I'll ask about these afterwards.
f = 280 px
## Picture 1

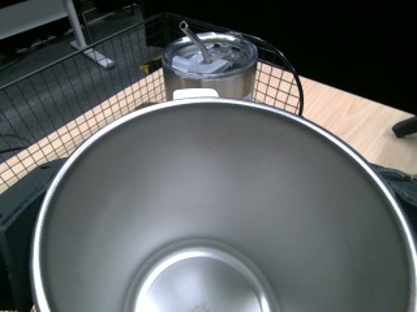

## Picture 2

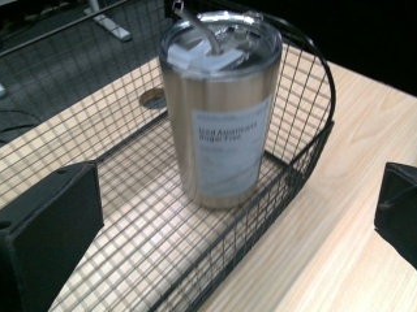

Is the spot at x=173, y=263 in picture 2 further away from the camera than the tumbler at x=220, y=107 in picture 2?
Yes
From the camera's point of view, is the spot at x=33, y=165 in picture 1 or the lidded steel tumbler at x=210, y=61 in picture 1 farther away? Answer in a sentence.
The spot at x=33, y=165 in picture 1 is further away.
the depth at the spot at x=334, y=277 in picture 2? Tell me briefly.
26.1 centimetres, roughly.
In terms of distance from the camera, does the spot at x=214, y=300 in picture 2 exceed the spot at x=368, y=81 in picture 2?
No
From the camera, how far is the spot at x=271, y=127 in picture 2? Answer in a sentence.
The spot at x=271, y=127 in picture 2 sits about 38.4 centimetres away.
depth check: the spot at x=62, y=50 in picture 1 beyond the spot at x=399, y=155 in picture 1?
Yes
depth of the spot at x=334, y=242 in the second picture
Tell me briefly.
28.3 centimetres, roughly.
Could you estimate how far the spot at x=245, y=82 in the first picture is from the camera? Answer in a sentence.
That's 24.9 centimetres.
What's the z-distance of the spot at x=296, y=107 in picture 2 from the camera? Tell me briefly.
Depth: 40.8 centimetres.
